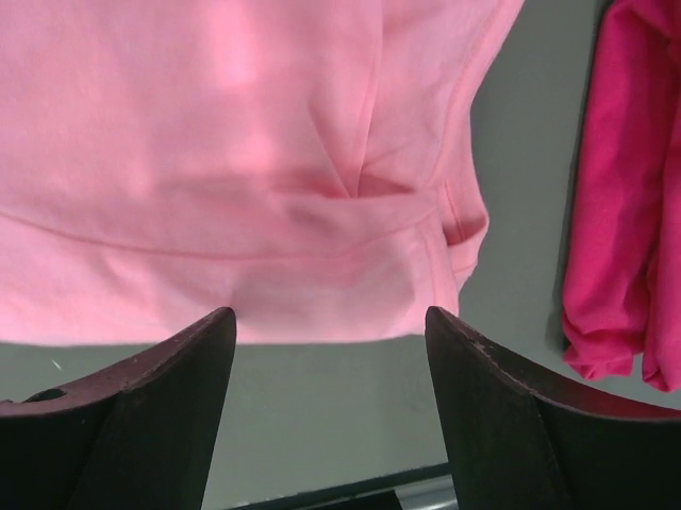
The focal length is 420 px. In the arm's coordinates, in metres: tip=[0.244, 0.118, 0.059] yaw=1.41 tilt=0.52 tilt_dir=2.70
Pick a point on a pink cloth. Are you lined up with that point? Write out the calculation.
Pink cloth: at (259, 158)
Where the gripper would land: (326, 302)
Error right in the picture ~ -0.022 m
Error up in the picture ~ 0.050 m
Picture right, in the arm's axes = (cos(yaw), sin(yaw)) = (cos(1.41), sin(1.41)) = (0.160, 0.987)
Picture up, in the arm's axes = (-sin(yaw), cos(yaw)) = (-0.987, 0.160)
Move = error right * picture right + error up * picture up = -0.022 * (0.160, 0.987) + 0.050 * (-0.987, 0.160) = (-0.053, -0.014) m
New position = tip + move = (0.244, 0.118) + (-0.053, -0.014) = (0.191, 0.104) m
Distance to move = sqrt((-0.053)**2 + (-0.014)**2) = 0.055 m
Lined up (within 0.02 m)? 0.055 >= 0.02, so no
